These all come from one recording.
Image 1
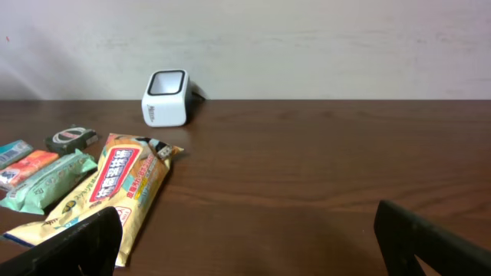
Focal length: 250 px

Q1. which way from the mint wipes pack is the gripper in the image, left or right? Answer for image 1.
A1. right

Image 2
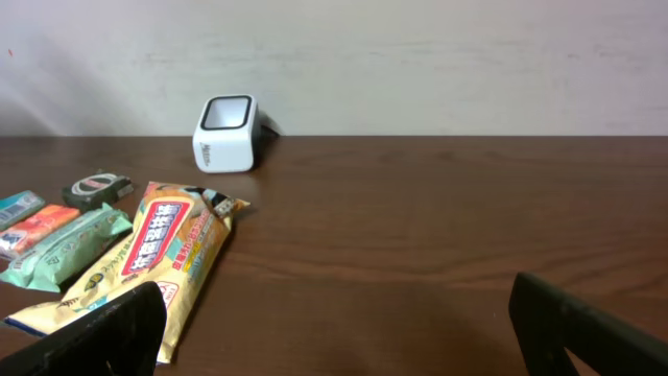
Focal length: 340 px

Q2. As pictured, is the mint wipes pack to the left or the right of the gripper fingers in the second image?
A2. left

